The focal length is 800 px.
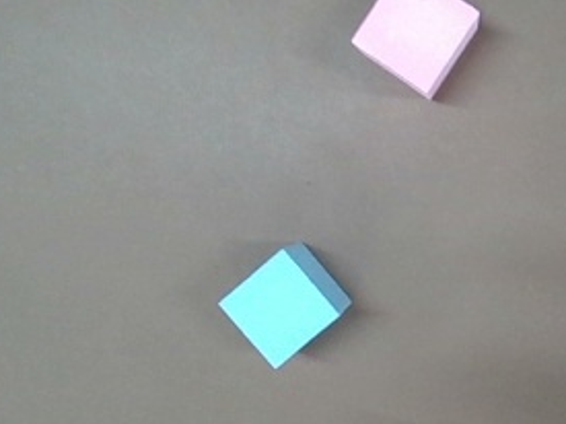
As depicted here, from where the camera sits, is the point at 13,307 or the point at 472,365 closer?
the point at 472,365

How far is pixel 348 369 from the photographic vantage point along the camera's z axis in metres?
0.60

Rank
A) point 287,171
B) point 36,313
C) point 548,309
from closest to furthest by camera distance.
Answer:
point 548,309 → point 287,171 → point 36,313

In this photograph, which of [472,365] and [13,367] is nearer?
[472,365]

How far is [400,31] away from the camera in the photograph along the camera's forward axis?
52.6 centimetres

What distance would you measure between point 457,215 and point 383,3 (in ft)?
0.53

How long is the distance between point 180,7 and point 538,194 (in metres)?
0.30

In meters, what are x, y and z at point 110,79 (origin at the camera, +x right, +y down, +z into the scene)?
(-0.124, -0.097, 0.636)

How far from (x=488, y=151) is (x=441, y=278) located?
101 millimetres

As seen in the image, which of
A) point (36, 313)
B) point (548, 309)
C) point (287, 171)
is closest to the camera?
point (548, 309)

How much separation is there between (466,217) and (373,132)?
0.302ft

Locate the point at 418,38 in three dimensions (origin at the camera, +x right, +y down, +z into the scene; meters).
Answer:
(0.090, -0.113, 0.523)

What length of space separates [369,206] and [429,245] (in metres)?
0.05

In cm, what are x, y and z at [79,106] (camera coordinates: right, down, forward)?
(-14.7, -7.8, 64.2)

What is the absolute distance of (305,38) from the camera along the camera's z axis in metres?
0.60

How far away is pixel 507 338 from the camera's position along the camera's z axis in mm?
575

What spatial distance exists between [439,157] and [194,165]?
0.602ft

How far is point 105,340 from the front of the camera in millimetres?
648

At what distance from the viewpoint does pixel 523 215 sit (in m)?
0.57

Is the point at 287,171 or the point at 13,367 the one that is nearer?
the point at 287,171

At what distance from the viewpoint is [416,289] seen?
58.9 centimetres

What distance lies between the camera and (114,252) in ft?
2.11

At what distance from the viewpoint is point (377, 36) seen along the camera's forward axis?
52.9 cm
